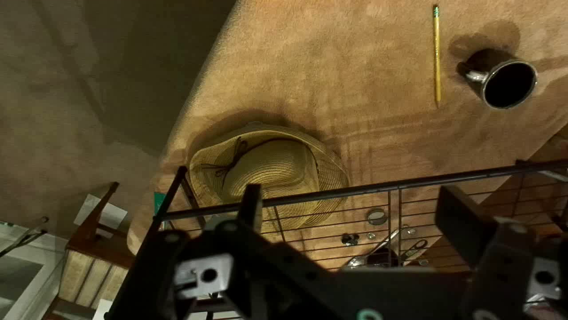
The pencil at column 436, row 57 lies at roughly 52.3 cm from the camera.
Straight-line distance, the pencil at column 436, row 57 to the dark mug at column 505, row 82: 10.7 cm.
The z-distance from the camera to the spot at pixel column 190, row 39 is 124.4 cm.
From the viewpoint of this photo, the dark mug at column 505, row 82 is 49.5 cm away.
